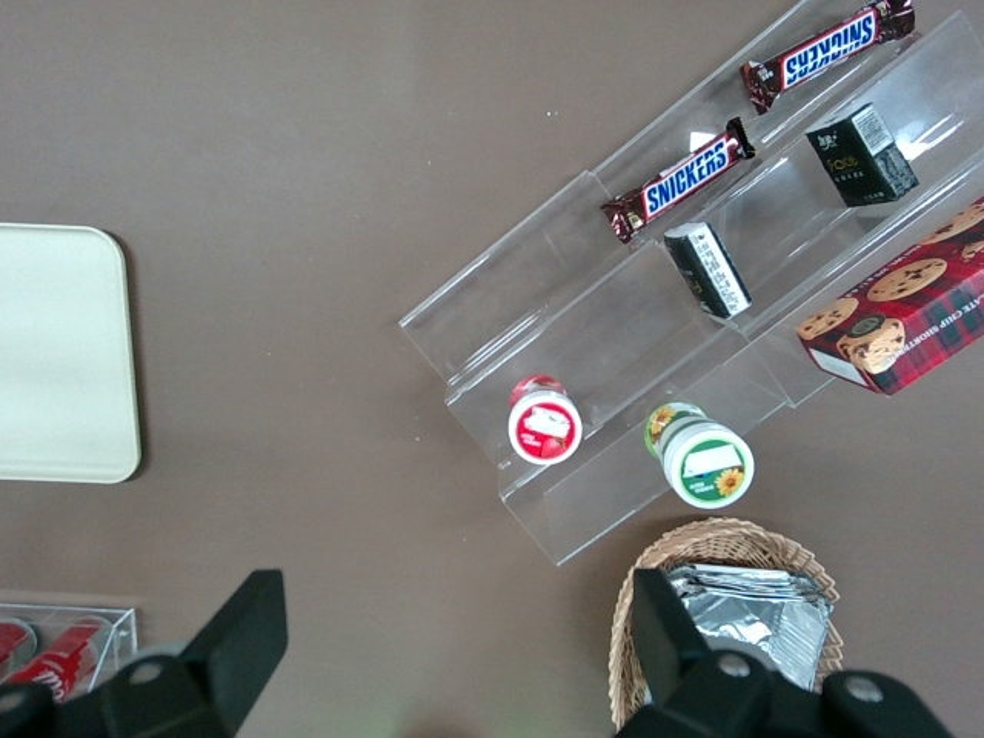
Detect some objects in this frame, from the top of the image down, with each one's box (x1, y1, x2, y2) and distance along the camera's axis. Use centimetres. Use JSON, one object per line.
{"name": "clear plastic tiered shelf", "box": [401, 0, 984, 563], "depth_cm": 58.9}
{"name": "clear plastic bin", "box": [400, 0, 939, 381], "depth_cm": 58.9}
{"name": "clear plastic bin", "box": [446, 15, 984, 464], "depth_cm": 58.1}
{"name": "chocolate candy bar", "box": [601, 118, 755, 243], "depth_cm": 50.4}
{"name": "chocolate candy bar", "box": [664, 223, 750, 318], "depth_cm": 43.0}
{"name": "clear plastic bin", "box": [500, 329, 789, 564], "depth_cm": 56.6}
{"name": "white tub red lid", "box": [509, 389, 583, 466], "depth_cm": 40.1}
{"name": "white tub green label", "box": [683, 440, 746, 503], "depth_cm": 36.7}
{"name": "wicker basket", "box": [609, 518, 843, 729], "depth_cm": 62.2}
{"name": "silver foil package", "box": [667, 564, 833, 690], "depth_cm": 58.0}

